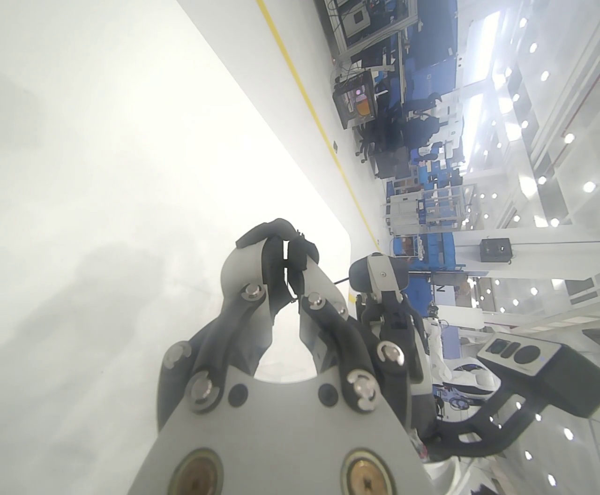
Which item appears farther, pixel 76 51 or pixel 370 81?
pixel 370 81

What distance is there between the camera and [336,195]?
2511 mm

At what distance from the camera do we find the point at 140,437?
181 millimetres

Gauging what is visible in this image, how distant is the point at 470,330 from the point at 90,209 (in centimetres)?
855.8

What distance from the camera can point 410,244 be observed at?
19.612ft

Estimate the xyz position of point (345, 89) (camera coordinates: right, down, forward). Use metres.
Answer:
(0.679, -1.857, 2.480)

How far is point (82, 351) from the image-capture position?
6.06 inches

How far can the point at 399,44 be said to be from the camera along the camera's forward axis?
2.248 meters

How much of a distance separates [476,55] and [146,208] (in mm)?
7945

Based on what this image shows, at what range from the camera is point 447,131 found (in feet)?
11.918

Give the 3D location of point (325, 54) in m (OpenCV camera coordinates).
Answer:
(0.420, -2.196, 2.394)

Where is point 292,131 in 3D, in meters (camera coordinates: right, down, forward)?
(0.031, -0.937, 1.712)

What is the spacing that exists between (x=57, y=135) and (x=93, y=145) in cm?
2.0

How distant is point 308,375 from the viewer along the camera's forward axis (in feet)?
1.432

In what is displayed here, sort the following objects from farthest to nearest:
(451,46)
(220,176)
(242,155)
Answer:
(451,46)
(242,155)
(220,176)

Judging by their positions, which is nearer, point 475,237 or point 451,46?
point 451,46

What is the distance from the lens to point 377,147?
351.4 cm

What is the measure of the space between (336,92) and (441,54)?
3.531 feet

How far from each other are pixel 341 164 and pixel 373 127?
111.3 cm

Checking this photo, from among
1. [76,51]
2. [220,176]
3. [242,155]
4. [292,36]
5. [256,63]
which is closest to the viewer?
[76,51]

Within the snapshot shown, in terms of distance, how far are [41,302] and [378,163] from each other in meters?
4.664

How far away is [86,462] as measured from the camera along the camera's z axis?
0.498 feet

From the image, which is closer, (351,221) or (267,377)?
(267,377)
